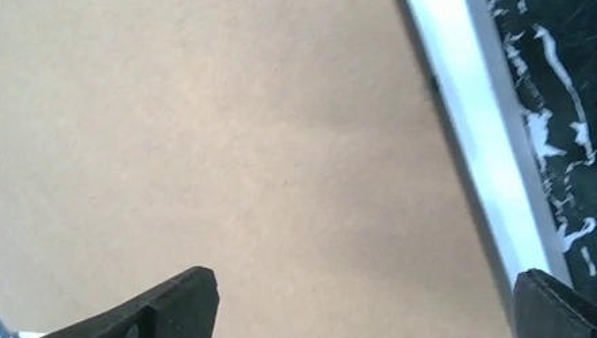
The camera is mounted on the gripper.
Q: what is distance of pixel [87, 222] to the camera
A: About 0.329 m.
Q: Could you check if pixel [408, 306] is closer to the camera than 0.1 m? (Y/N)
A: N.
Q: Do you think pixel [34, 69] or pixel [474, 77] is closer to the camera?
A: Pixel [474, 77].
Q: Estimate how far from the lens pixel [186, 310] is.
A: About 0.130 m.
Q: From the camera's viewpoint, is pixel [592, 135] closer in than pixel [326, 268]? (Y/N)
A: Y.
